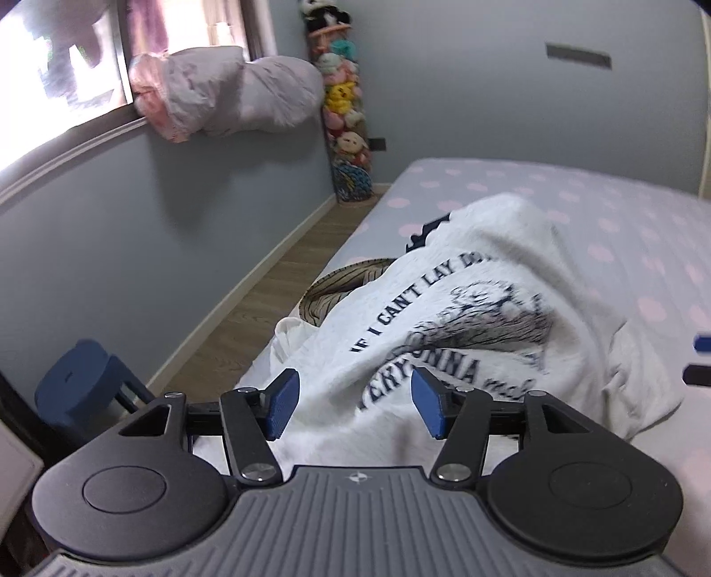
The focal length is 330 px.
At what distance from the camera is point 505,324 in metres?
0.206

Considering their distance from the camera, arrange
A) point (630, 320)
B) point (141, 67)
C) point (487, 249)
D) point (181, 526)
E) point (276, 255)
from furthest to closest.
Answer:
1. point (276, 255)
2. point (141, 67)
3. point (630, 320)
4. point (487, 249)
5. point (181, 526)

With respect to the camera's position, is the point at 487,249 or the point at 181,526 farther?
the point at 487,249

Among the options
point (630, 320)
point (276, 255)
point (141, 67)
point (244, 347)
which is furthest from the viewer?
point (276, 255)

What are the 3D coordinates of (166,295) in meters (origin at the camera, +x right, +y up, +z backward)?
(-0.661, -0.007, -0.997)

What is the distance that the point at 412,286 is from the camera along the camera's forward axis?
0.807 feet

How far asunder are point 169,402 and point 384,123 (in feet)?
6.516

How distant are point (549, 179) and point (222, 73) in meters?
1.110

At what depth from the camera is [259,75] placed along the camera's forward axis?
1082 millimetres

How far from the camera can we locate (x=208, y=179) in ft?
3.551

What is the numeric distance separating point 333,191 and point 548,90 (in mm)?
1458

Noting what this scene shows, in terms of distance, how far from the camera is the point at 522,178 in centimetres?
98.2

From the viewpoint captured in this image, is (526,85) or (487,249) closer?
(487,249)

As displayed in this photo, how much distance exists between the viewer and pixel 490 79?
1.418 m

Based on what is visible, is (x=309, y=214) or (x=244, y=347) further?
(x=309, y=214)

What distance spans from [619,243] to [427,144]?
4.641ft

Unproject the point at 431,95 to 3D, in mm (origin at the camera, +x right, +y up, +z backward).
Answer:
(408, 1113, -1580)

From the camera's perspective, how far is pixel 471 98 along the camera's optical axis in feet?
4.977

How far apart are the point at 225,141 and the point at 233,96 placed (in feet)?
0.725

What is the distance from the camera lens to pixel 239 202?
1263 millimetres

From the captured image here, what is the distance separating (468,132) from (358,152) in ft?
2.131

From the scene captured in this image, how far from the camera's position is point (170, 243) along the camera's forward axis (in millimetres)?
977

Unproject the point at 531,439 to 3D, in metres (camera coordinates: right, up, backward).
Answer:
(0.042, -0.036, -0.067)
